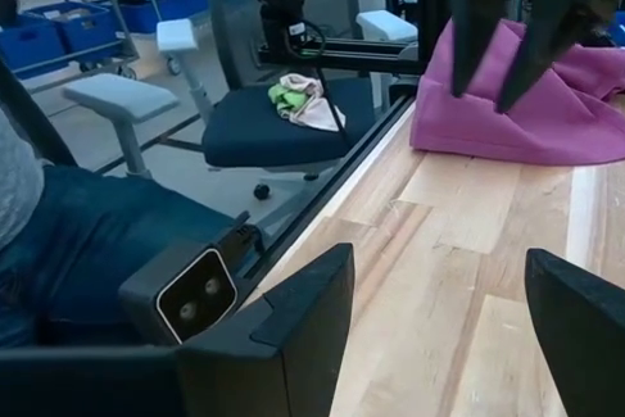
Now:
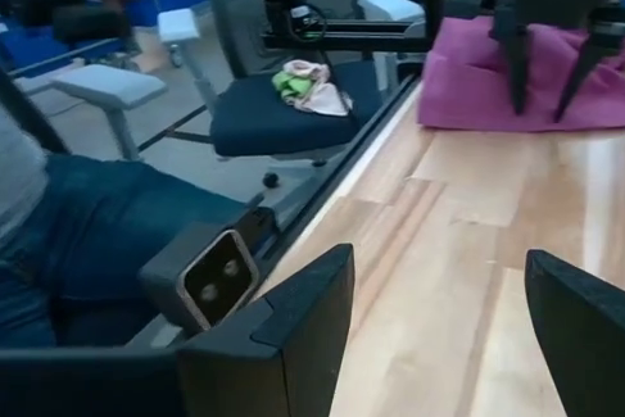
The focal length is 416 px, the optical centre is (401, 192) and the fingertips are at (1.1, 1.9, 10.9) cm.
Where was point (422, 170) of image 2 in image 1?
[409, 192]
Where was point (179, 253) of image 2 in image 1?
[159, 270]
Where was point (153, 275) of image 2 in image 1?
[132, 293]
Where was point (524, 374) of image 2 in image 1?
[499, 404]
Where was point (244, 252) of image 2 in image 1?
[225, 270]
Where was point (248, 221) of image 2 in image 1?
[231, 240]
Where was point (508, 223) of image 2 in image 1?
[490, 250]
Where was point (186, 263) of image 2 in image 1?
[166, 281]
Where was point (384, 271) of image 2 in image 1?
[365, 294]
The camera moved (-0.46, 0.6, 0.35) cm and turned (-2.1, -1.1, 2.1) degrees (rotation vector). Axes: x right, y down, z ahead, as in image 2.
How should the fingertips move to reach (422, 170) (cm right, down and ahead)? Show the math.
Same point in image 1: (409, 192)
Lens distortion: small
With the camera's turn undone = (409, 192) rotated by (2.1, 1.1, -2.1) degrees = (417, 176)
Parallax in y = 176 − 170 = 6 px, too small to triangulate
Depth by eye ≈ 34.1 cm
Right of the camera = (x − centre x) × depth / focal length = (422 − 401) × 34.1 / 416 = 1.7 cm
Down from the camera = (y − centre y) × depth / focal length = (170 − 192) × 34.1 / 416 = -1.8 cm
Offset = (right, down, depth) − fingertips = (1.7, -1.8, 34.1) − (1.1, 1.9, 10.9) = (0.6, -3.7, 23.2) cm
Between the fingers? no
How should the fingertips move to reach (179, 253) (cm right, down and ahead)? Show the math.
Same point in image 1: (159, 270)
Lens distortion: small
With the camera's turn undone = (159, 270) rotated by (2.1, 1.1, -2.1) degrees = (174, 262)
Parallax in y = 262 − 253 = 9 px, too small to triangulate
Depth by eye ≈ 20.9 cm
Right of the camera ≈ -11.3 cm
Down from the camera ≈ 3.1 cm
Offset = (right, down, depth) − fingertips = (-11.3, 3.1, 20.9) − (1.1, 1.9, 10.9) = (-12.4, 1.2, 10.0) cm
Between the fingers? no
